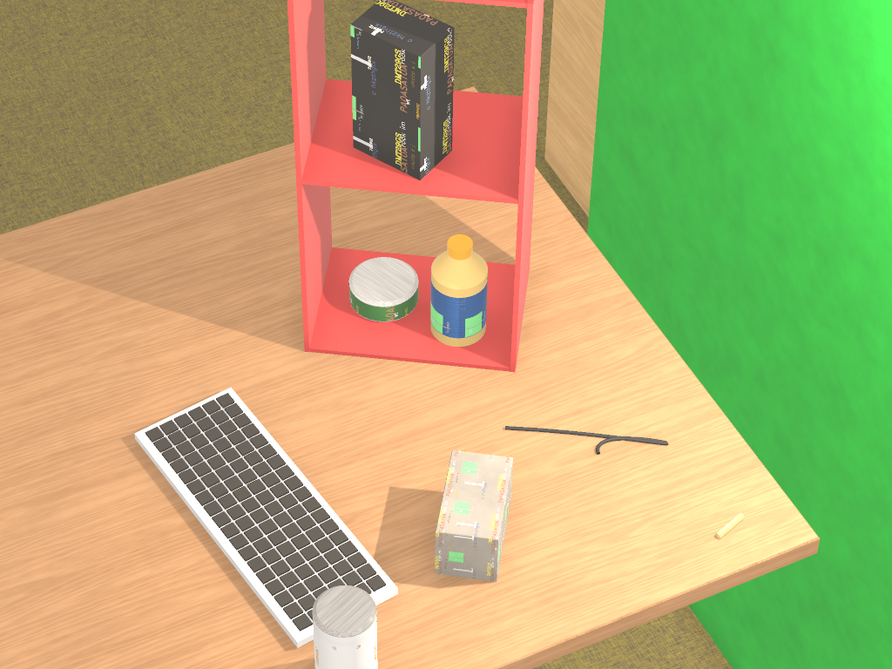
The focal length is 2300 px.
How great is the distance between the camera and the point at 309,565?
254.1cm

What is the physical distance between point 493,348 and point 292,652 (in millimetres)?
498

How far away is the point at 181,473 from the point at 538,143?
5.974 ft

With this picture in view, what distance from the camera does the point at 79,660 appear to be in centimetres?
246.7

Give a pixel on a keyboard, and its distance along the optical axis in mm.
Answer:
(260, 510), 2591 mm

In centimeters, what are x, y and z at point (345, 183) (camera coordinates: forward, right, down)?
(257.5, -11.2, -16.9)

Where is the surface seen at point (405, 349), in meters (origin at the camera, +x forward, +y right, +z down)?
(2.778, -0.049, 0.018)

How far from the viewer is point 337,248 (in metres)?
2.90

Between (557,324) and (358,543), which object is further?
(557,324)

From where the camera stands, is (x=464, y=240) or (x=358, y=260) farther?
(x=358, y=260)

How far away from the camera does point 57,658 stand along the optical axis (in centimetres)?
246.9

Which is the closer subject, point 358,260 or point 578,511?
point 578,511

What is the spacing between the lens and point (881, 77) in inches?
100.64

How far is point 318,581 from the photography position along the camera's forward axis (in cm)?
252.3

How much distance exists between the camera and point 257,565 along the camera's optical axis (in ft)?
8.32

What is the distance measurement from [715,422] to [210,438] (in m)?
0.59

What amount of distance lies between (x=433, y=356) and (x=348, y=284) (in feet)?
0.53

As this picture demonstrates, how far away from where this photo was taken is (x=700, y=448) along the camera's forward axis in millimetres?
2684
